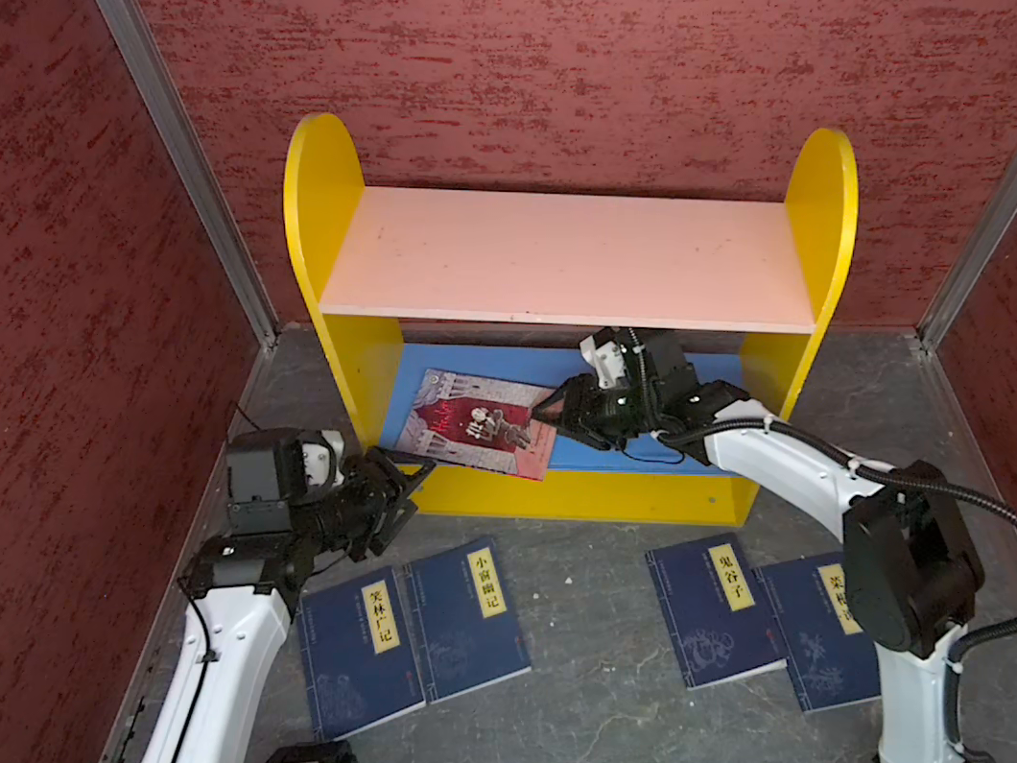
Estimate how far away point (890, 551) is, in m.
0.52
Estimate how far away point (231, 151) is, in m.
0.99
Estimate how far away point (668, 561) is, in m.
0.95
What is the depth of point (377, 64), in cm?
89.8
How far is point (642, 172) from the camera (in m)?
1.02
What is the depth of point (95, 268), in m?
0.82
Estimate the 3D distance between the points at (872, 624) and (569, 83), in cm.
73.4
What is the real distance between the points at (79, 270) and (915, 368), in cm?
122.8
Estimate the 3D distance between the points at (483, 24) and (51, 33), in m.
0.47
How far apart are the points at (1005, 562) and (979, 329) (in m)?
0.39
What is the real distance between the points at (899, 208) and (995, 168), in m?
0.14
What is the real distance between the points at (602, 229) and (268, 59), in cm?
51.3
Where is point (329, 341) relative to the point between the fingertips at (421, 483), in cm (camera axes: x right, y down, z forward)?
-8.0, -15.7, -7.4
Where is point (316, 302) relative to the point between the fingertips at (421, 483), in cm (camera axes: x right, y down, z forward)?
-7.9, -19.1, -11.3
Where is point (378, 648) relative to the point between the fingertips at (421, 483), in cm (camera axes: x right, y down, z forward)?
-6.9, 21.5, 7.2
